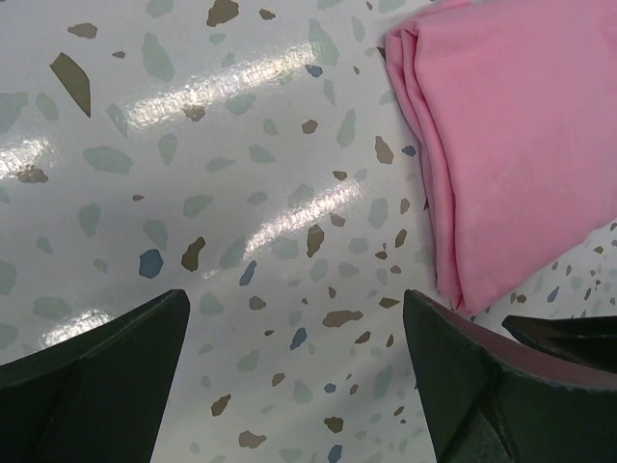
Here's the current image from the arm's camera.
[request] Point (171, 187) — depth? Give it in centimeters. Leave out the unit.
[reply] 19
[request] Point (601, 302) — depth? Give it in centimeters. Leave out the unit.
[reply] 41
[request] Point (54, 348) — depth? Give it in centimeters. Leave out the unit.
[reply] 9
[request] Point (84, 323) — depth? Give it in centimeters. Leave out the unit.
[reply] 19
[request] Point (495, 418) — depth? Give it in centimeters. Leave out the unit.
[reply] 7
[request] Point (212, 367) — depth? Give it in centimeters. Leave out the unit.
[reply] 22
